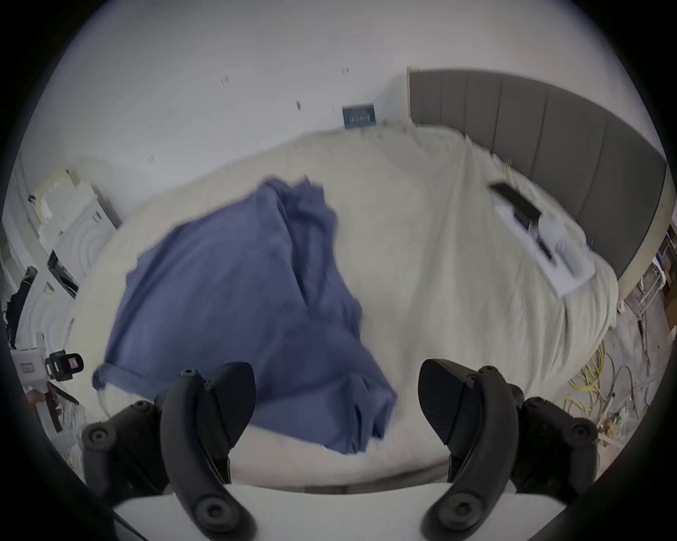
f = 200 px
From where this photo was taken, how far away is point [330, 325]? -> Roughly 240 millimetres from the viewpoint.
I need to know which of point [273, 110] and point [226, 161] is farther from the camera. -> Point [226, 161] is the farther one.
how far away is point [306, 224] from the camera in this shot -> About 357 millimetres.
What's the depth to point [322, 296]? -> Approximately 268 millimetres.
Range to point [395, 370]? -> 210 millimetres from the camera.
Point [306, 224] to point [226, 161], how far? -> Just about 1021 millimetres.
